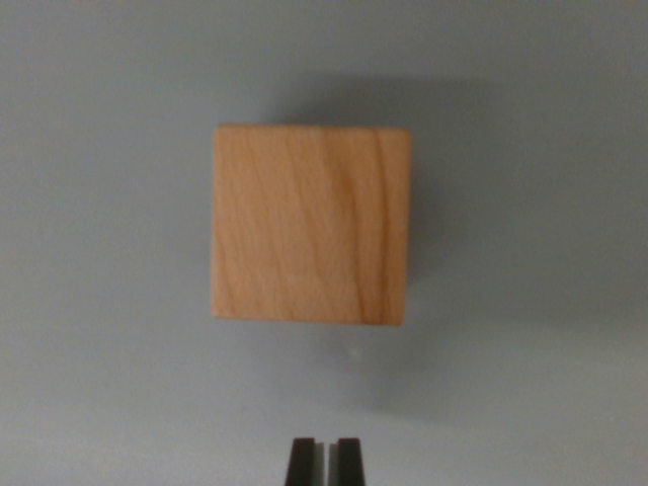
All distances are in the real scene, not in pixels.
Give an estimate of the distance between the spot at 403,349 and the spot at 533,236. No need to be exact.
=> Roughly 49 millimeters
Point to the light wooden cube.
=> 312,223
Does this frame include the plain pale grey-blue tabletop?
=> Yes
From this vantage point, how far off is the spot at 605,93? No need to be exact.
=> Roughly 174 millimeters
